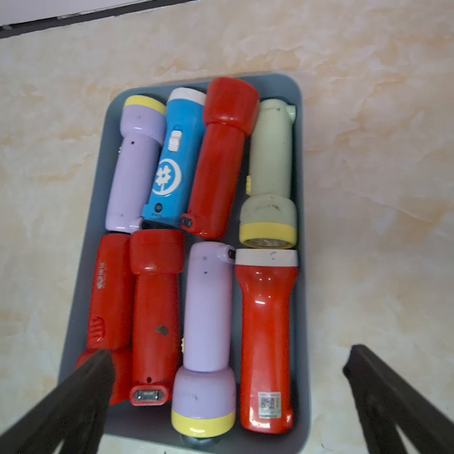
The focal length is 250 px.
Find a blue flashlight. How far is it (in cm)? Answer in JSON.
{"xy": [165, 207], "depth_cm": 21.7}
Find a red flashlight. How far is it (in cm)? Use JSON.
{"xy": [231, 101], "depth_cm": 20.8}
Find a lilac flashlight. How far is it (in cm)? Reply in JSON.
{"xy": [143, 125], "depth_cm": 22.9}
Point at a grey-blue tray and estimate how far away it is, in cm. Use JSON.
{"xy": [143, 423], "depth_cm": 18.9}
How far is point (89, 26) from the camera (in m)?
0.345
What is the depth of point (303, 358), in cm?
19.0
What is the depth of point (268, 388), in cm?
17.5
